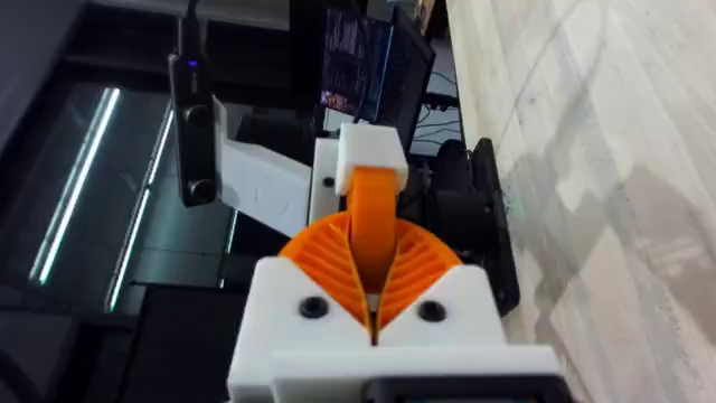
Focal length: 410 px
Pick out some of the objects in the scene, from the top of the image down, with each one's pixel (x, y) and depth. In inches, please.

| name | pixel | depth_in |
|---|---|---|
| black monitor | [410, 62] | 38.2 |
| black monitor | [345, 73] | 45.9 |

